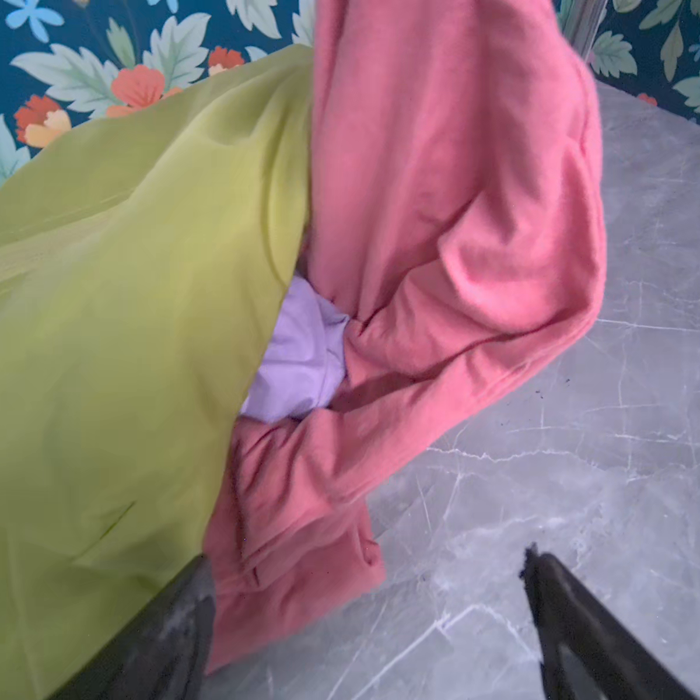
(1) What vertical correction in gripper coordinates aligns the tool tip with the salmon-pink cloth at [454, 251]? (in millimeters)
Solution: up by 60 mm
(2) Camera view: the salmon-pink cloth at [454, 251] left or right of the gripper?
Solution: right
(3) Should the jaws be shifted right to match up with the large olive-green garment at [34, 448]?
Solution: no
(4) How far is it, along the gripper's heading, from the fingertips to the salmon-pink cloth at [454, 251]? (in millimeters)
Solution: 62 mm
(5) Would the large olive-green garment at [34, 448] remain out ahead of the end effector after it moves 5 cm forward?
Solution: no
